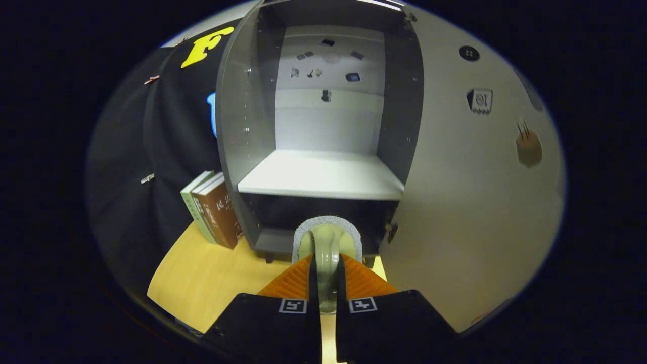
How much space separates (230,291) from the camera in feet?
1.028

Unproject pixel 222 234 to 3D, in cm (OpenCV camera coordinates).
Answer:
(-33.3, 16.8, 43.1)

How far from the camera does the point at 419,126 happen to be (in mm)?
256

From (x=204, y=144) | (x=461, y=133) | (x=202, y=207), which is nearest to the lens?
(x=461, y=133)

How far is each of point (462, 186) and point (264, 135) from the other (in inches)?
18.02

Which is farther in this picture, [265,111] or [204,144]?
[204,144]

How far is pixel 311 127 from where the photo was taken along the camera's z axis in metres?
0.493

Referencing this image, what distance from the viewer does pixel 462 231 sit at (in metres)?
0.153

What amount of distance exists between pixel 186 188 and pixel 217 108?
13.11 inches

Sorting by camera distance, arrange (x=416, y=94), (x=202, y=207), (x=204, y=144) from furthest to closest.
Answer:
(x=204, y=144)
(x=202, y=207)
(x=416, y=94)

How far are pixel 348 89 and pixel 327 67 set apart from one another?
0.110 m

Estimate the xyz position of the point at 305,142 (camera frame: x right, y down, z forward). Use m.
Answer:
(-0.071, -0.172, 0.522)

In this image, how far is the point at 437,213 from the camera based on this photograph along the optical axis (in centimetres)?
21.1

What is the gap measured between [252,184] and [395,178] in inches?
12.71

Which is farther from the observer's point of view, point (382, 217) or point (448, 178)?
point (382, 217)

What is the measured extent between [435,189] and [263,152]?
1.355 feet

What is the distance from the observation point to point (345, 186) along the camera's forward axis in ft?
1.091

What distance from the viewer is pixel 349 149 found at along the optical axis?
21.06 inches

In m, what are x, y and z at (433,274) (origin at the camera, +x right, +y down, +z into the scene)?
(0.168, 0.155, 0.186)

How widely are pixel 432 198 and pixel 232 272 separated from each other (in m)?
0.550

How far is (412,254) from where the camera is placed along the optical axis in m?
0.260

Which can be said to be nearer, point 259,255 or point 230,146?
point 230,146

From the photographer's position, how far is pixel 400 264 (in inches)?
11.72
